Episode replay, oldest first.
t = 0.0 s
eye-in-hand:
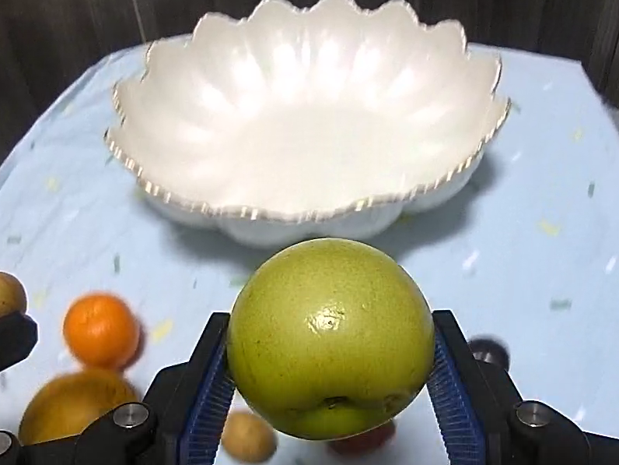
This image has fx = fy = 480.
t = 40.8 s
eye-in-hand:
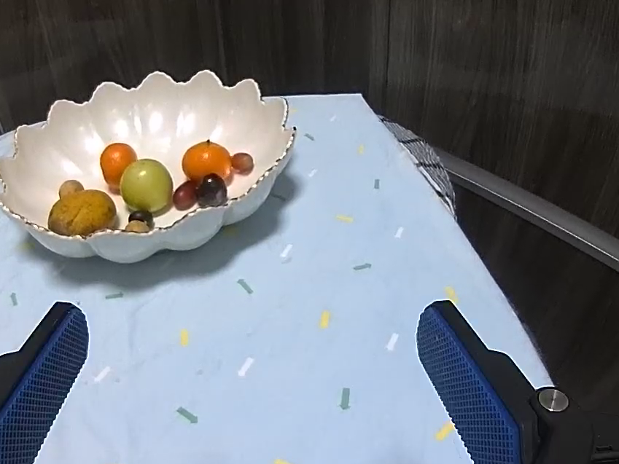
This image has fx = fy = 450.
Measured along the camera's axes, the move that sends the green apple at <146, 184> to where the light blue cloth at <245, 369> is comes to 8.6 cm right, 11.6 cm down and 11.4 cm back.
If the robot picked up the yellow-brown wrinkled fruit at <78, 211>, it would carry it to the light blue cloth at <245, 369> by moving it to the right in the frame.
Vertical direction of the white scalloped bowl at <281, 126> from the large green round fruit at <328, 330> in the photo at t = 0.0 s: up
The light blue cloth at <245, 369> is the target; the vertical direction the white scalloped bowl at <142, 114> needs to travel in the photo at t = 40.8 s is down.
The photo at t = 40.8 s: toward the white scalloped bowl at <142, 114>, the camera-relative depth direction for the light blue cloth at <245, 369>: farther
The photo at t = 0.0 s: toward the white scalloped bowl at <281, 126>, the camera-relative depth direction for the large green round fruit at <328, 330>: farther
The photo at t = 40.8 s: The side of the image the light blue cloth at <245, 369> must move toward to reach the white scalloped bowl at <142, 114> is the left.
